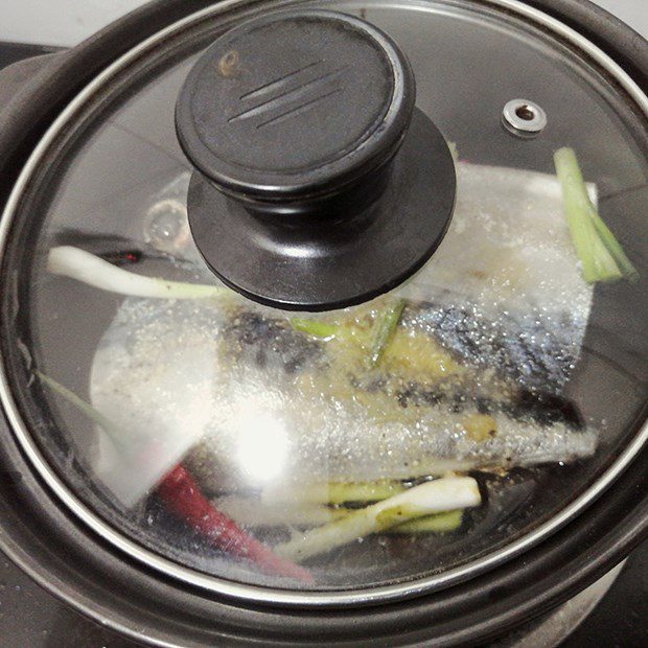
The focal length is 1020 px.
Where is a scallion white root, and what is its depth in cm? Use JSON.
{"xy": [384, 516], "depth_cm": 29.1}
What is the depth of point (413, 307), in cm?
30.5
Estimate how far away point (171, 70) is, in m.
0.353
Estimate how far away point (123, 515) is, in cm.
29.3
